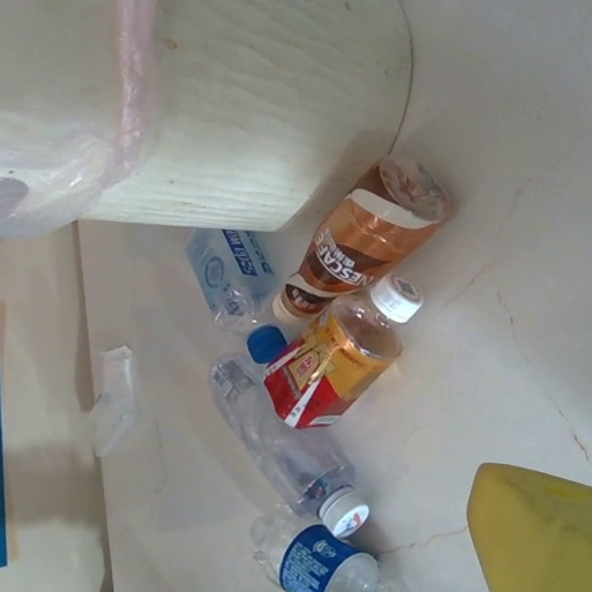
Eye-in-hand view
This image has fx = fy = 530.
In the camera image, which one lacks the other on its left side: the brown-label bottle located at (397, 205) or the blue cap located at (266, 343)?

the blue cap

Seen from the reverse side of a transparent slide of this photo, which side of the white cap located at (397, 298) is the blue cap located at (266, 343) on: right or left?

right

Would pulling the white cap located at (397, 298) to the left bring it closer to the centre of the photo?

yes

To slide the brown-label bottle located at (397, 205) away from the centre of the photo, which side of it should I push, left or right?

left

